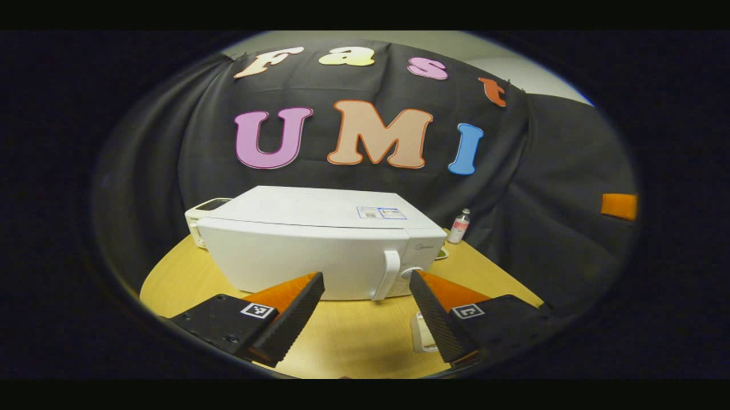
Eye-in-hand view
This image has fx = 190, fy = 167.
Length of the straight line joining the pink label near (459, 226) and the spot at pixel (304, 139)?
approximately 67.3cm
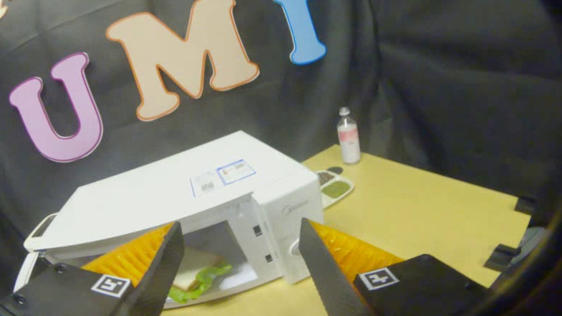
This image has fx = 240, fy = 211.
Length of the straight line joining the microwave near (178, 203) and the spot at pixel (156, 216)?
approximately 3.8cm
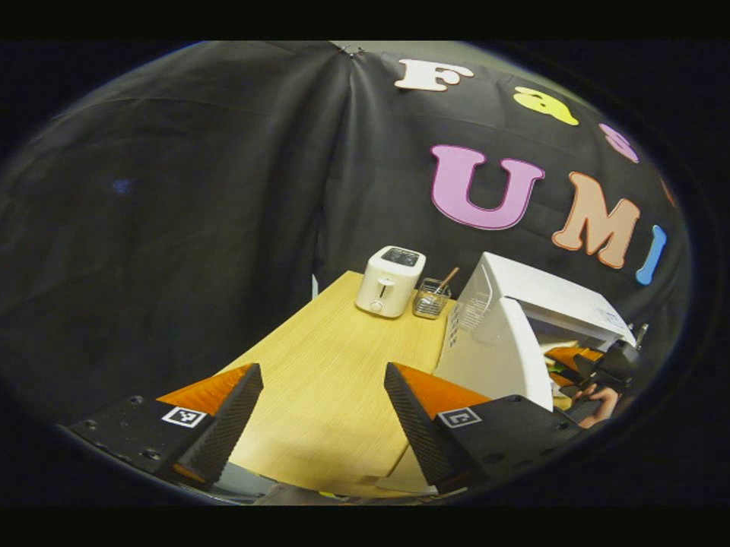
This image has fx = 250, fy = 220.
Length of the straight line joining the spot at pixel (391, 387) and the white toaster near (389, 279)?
approximately 42.8cm
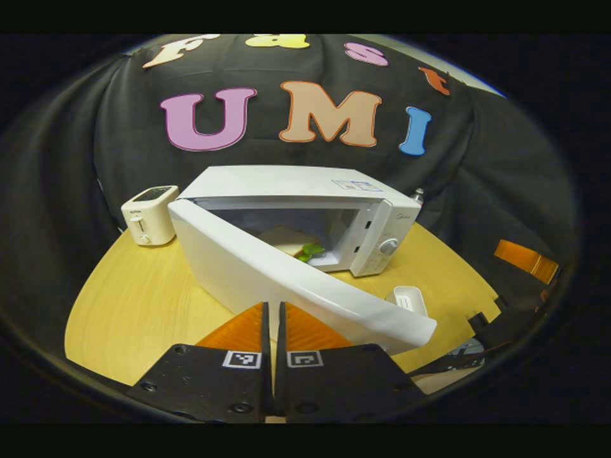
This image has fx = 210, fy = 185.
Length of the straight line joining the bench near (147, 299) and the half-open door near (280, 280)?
approximately 36.7cm
